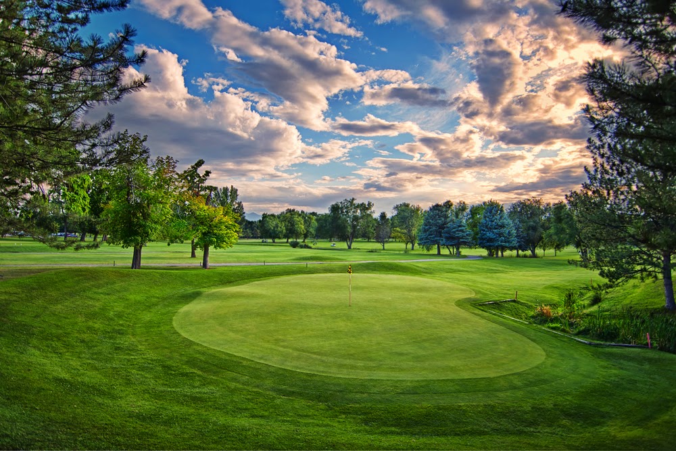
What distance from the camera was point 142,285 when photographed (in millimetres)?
18703

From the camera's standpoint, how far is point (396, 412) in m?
6.68

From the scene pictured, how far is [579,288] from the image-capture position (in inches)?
981

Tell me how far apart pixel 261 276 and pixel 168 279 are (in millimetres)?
6787

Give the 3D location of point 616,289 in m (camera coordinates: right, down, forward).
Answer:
(17.55, 4.01, 22.80)

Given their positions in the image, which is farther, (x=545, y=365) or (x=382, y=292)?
(x=382, y=292)

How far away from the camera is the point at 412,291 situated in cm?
1991

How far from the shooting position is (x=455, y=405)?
22.8 ft

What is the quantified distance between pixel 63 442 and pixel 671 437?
979 cm

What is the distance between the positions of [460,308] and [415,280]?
29.2 ft

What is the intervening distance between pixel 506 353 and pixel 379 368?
3.98 m

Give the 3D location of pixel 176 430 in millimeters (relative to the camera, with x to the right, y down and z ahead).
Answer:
(-2601, 3290, 5805)

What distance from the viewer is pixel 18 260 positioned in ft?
113

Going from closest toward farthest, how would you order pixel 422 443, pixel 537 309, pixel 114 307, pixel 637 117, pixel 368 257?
pixel 422 443 < pixel 637 117 < pixel 114 307 < pixel 537 309 < pixel 368 257

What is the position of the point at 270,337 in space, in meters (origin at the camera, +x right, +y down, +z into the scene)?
(-2.01, 3.34, 10.82)

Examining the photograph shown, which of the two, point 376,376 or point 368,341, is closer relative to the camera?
point 376,376

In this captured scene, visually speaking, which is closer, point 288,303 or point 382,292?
point 288,303

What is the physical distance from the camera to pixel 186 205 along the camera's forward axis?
1181 inches

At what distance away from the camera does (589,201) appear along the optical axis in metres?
18.0

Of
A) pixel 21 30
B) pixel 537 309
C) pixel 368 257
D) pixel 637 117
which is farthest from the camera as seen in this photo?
pixel 368 257

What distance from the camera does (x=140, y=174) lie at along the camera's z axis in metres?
24.1

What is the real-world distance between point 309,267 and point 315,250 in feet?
145

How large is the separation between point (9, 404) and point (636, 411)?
11575 millimetres
